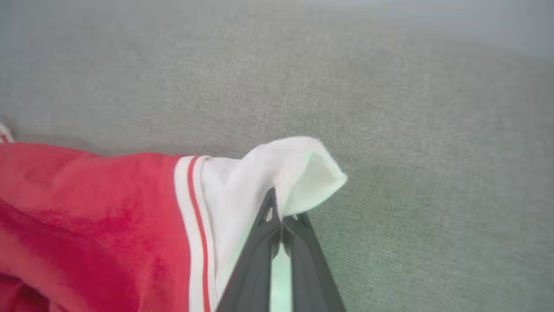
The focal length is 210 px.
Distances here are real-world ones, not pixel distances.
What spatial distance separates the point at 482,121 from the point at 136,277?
27.4cm

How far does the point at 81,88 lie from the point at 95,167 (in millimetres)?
125

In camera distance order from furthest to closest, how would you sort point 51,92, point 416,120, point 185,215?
1. point 51,92
2. point 416,120
3. point 185,215

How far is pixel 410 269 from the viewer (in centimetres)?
14.3

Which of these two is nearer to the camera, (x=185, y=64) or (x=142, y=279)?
(x=142, y=279)

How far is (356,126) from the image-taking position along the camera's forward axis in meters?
0.17

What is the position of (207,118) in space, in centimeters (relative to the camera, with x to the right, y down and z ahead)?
(-6.0, -3.2, 18.7)

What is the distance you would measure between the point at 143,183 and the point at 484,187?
0.24 meters

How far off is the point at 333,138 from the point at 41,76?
329mm

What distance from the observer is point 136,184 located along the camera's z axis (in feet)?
0.47

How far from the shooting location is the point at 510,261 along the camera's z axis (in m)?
0.14

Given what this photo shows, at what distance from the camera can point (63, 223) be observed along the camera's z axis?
0.14 meters

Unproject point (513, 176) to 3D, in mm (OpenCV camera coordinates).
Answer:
(174, 15, 150)

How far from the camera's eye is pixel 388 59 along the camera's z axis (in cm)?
18.5

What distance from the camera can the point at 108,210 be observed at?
0.466 ft

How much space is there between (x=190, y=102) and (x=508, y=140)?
260 mm

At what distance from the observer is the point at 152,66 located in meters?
0.21

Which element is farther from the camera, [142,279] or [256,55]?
[256,55]

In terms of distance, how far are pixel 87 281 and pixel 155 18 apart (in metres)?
0.25

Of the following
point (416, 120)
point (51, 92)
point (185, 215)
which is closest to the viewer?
point (185, 215)

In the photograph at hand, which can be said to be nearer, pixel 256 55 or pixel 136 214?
pixel 136 214

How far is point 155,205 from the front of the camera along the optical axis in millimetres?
141

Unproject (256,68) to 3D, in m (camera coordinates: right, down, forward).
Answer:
(-0.019, -0.079, 0.196)
